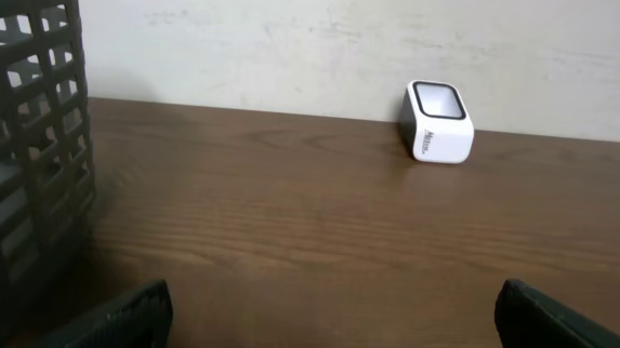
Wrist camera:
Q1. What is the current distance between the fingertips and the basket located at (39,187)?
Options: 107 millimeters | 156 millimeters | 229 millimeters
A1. 229 millimeters

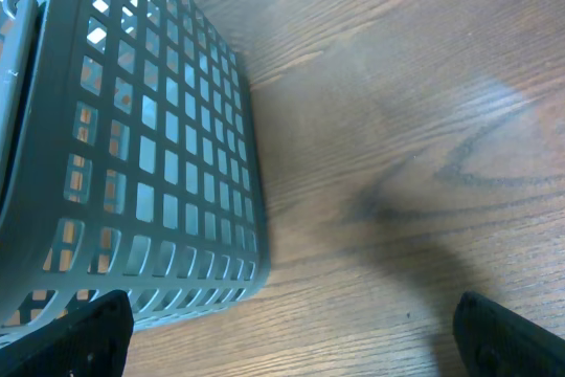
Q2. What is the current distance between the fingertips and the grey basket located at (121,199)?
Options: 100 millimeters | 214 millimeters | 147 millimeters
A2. 147 millimeters

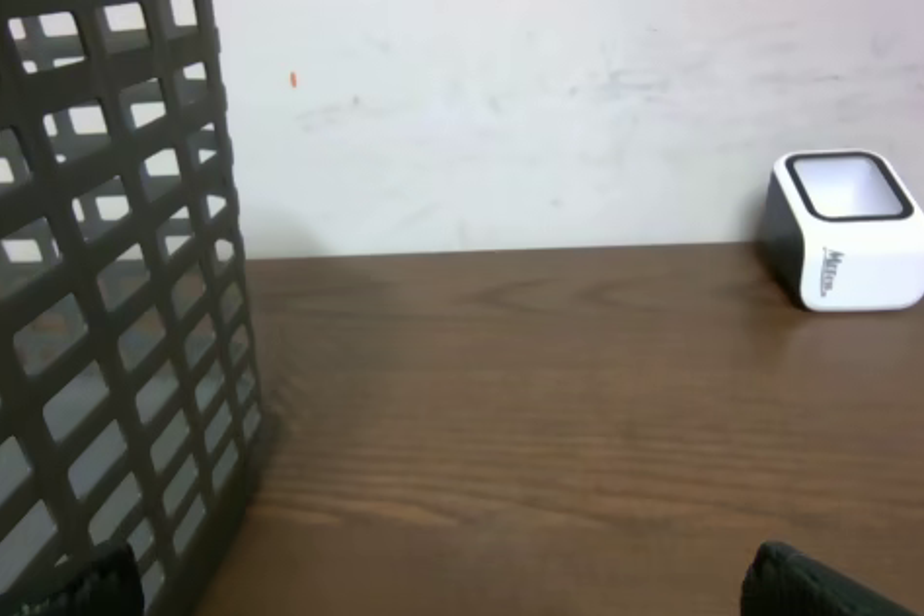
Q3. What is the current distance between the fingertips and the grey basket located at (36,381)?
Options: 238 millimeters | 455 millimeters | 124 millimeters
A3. 124 millimeters

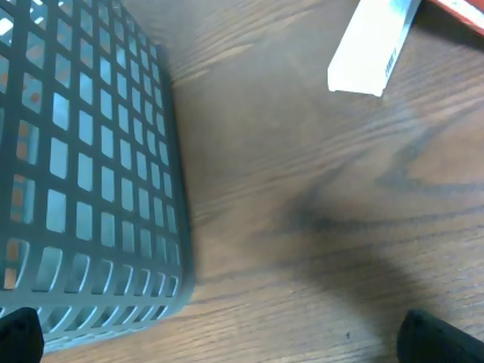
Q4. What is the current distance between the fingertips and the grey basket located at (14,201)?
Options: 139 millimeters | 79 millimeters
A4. 139 millimeters

